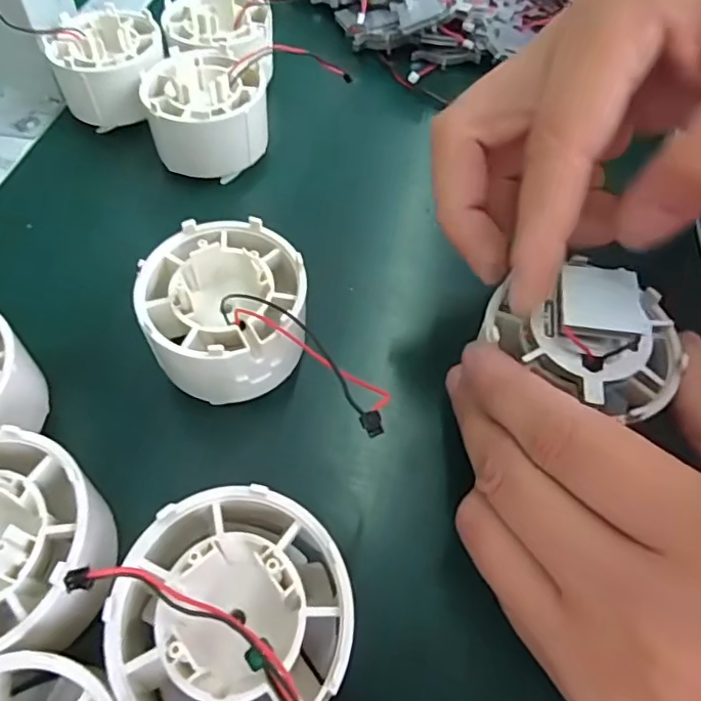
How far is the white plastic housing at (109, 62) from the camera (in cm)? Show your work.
Endpoints: (103, 7), (103, 133)
Actual size ≈ 6.0 cm
Size in the image = 133 - 7 = 126 px
Focal length ≈ 570 px
Distance = focal length · actual size / size in the image = 570 · 6.0 / 126 = 27.1 cm
